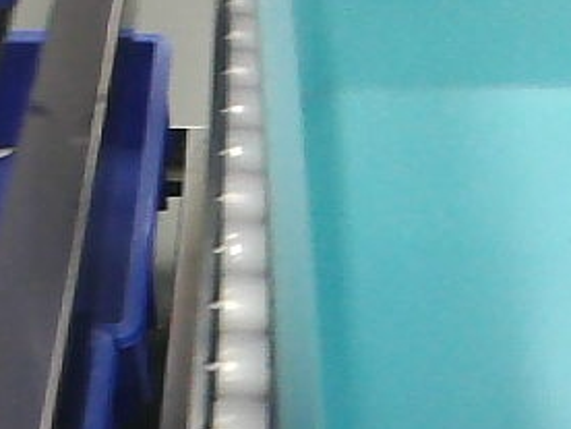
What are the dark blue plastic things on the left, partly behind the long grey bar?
They look like plastic bins or crates.
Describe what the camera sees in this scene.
A smooth turquoise surface with a raised side, like the inside of an empty bin, fills the right side of the view. Beside it runs a line of shiny white rollers, and on the left there are dark blue plastic bins partly covered by a long dark grey bar. The picture is somewhat blurry.
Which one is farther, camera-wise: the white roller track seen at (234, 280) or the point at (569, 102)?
white roller track seen at (234, 280)
